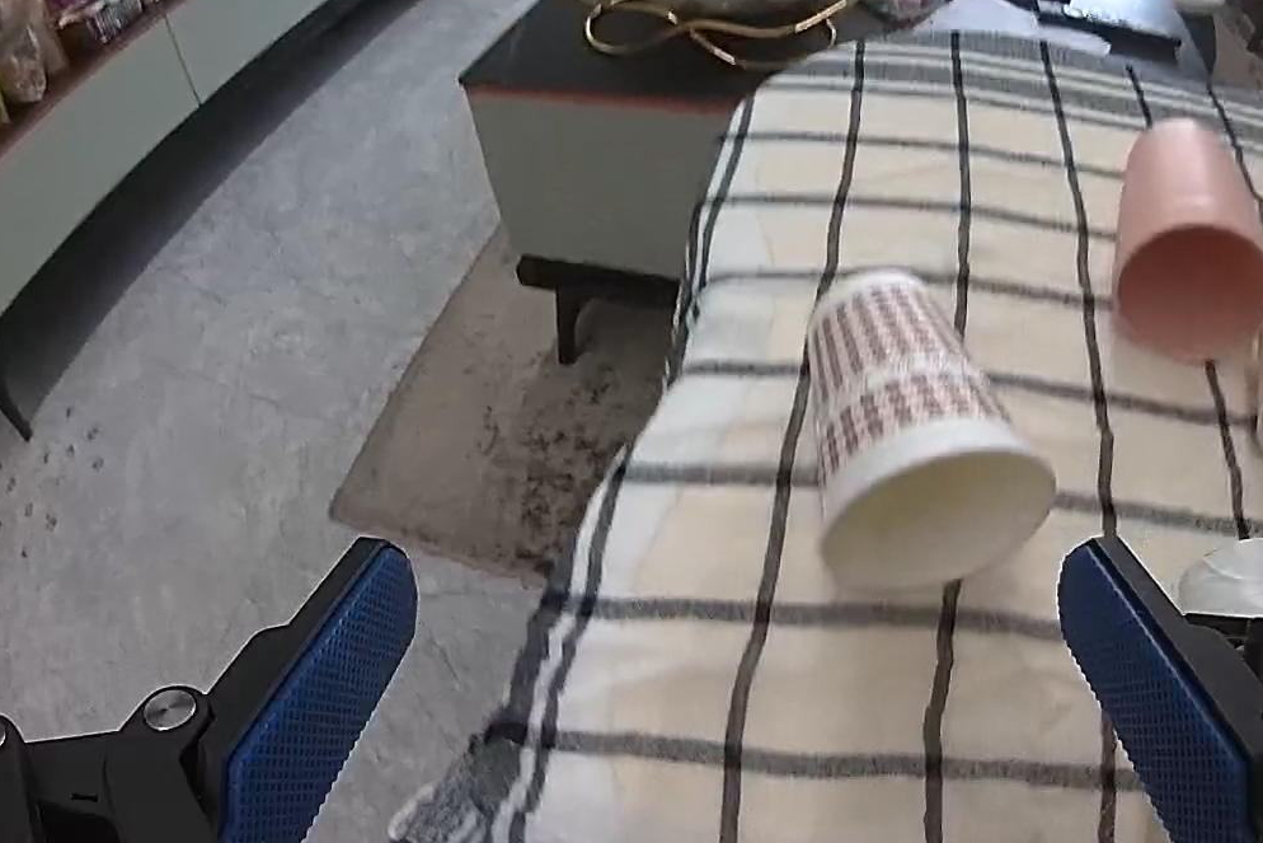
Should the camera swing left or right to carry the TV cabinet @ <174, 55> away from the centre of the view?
right

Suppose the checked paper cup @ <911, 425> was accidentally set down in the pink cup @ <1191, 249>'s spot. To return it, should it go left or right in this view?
left

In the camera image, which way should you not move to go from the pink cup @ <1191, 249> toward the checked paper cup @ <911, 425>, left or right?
right

